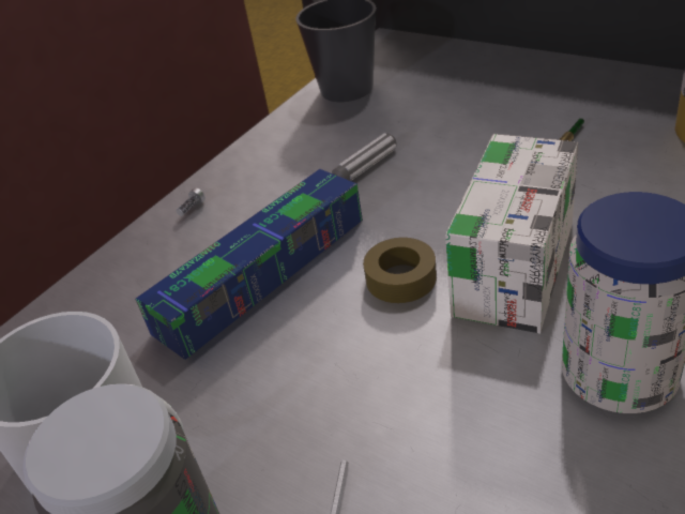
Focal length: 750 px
Prompt: distance from camera to the surface at (x=481, y=423) in cm?
Response: 47.1 cm

Prompt: Is it the jar at (x=626, y=302) or the box at (x=512, y=231) that's farther from the camera?
Response: the box

Prompt: Does the screwdriver at (x=366, y=157) lie beyond 140 cm of the camera?
Response: no

